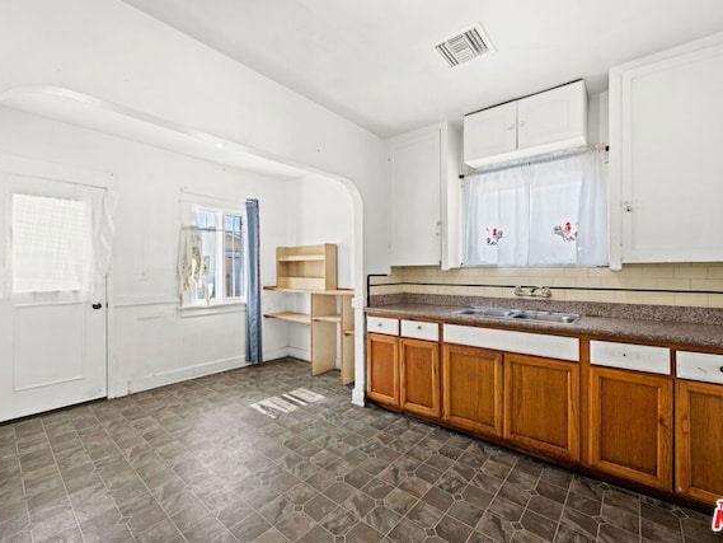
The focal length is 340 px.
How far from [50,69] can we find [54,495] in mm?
2249

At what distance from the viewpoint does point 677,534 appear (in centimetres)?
157

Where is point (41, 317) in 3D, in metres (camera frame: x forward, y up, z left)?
(3.11, -0.41, 2.90)

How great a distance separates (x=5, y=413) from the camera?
291 cm

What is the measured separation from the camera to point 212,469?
2.20m

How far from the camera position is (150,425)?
283cm

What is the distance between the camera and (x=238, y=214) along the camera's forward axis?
4.51m

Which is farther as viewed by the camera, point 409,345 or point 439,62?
point 409,345

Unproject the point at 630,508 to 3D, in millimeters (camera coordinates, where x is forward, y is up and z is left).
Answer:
(1761, -1253, -1430)

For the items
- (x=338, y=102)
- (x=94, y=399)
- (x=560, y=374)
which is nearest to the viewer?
(x=560, y=374)

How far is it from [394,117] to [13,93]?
95.4 inches

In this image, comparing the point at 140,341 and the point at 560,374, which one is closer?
the point at 560,374

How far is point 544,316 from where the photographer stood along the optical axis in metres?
2.68

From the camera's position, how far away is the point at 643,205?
212cm

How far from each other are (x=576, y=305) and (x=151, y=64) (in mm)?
3216

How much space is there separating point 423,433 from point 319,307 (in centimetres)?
207

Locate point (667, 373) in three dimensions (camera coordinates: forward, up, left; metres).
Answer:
(1.78, -0.54, -1.64)

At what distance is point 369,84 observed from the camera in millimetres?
2462

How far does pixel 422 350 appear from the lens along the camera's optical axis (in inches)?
109

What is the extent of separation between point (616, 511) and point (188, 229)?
4424 millimetres

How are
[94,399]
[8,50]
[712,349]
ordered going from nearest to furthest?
[8,50] → [712,349] → [94,399]

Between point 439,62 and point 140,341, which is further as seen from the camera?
point 140,341

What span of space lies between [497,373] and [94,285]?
3771 mm
